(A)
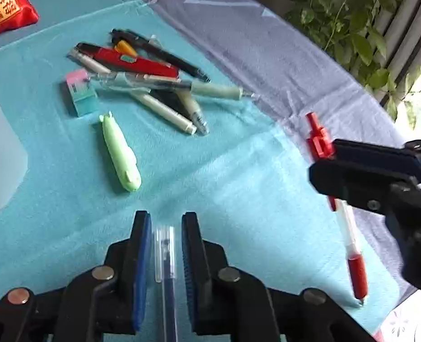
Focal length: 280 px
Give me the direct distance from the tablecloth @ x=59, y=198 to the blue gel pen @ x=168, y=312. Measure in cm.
It comes to 10.1 centimetres.
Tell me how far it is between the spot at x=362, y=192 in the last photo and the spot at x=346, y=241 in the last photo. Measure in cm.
approx 5.4 centimetres
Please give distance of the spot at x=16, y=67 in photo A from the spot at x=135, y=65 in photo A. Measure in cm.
That's roughly 13.2 centimetres.
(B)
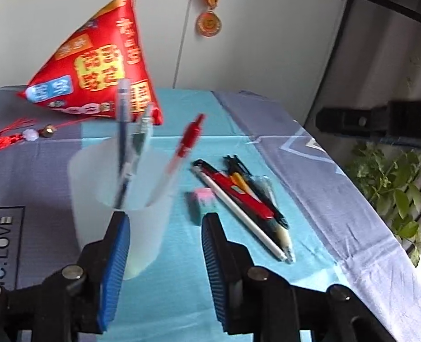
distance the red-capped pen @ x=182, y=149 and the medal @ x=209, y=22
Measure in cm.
I'd say 58.2 centimetres.
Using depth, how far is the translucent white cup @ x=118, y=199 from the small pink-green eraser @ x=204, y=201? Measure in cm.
Straight line: 11.0 centimetres.
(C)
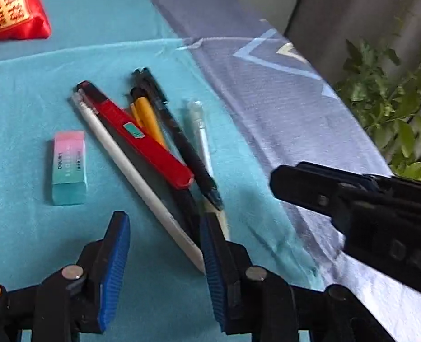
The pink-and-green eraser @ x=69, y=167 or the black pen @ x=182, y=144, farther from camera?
I'd go with the black pen.
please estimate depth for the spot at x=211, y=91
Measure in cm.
22.8 centimetres from the camera.
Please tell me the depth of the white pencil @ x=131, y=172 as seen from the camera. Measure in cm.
About 15.8 centimetres.
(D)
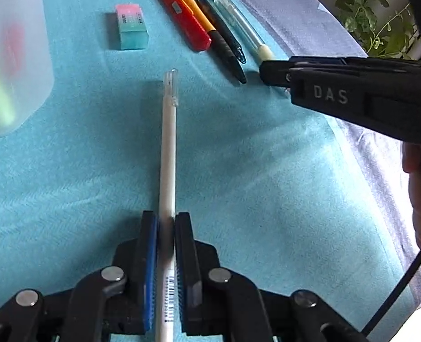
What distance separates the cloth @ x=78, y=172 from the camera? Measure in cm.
It's about 12.6 centimetres away.
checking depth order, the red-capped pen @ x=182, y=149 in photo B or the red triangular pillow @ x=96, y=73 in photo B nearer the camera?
Should be the red-capped pen.
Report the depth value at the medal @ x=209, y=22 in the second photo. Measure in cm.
It's roughly 63.4 centimetres from the lens.
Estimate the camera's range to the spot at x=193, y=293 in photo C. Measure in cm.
About 13.4 centimetres from the camera.
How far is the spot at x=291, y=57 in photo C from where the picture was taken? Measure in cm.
30.1 centimetres from the camera.
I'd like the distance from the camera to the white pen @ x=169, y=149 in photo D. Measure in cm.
Around 14.1 centimetres.
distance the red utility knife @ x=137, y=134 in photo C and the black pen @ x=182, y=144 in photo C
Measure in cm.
approx 2.9 centimetres
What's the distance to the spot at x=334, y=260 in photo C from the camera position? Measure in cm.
Around 16.4 centimetres.
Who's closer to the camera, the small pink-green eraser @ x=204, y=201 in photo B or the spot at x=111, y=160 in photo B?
The spot at x=111, y=160 in photo B, it seems.
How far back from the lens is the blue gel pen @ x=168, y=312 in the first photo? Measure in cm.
It's 13.3 centimetres away.
